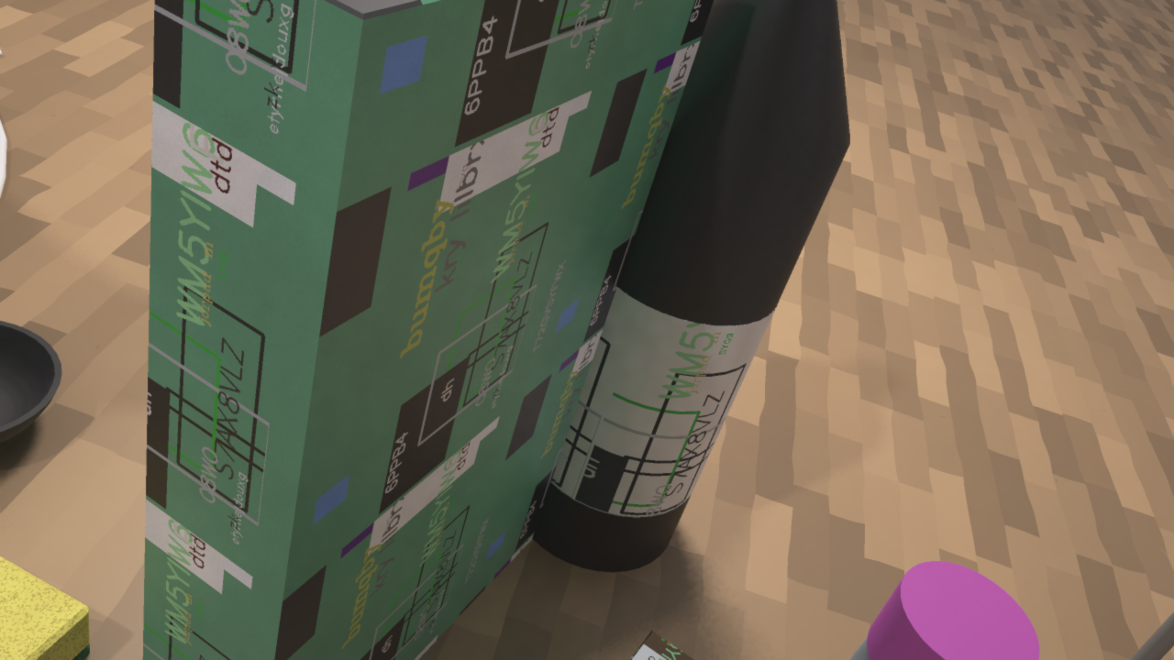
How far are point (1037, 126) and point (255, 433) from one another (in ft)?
3.981

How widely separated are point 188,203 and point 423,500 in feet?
0.472

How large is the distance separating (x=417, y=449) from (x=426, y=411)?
0.016m

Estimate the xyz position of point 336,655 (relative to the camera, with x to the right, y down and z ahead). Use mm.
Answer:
(-85, 110, 348)

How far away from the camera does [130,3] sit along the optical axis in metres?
0.875

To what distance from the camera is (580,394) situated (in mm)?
453

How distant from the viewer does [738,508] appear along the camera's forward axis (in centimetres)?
56.8

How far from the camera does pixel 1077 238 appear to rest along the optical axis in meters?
1.005

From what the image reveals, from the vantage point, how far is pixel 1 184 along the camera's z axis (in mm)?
619

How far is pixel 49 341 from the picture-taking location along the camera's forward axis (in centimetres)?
53.2

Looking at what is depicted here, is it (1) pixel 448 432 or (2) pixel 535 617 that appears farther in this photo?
(2) pixel 535 617

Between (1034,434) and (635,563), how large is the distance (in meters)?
0.347

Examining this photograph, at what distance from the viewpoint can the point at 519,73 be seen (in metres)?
0.255

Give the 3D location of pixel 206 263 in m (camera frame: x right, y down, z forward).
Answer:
(-0.090, -0.016, 0.243)

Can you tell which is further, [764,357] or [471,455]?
[764,357]

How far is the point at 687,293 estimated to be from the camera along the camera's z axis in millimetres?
409

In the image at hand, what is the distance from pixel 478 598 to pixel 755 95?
0.257m

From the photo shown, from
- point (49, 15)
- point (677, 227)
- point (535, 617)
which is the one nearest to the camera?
point (677, 227)

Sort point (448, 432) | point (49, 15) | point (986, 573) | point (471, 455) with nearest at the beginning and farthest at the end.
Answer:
point (448, 432) → point (471, 455) → point (986, 573) → point (49, 15)

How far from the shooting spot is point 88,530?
44.8cm

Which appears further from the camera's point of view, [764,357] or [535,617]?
[764,357]

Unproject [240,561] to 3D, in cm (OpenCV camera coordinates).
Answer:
(-9.8, 6.5, 29.0)

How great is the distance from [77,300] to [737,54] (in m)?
0.394
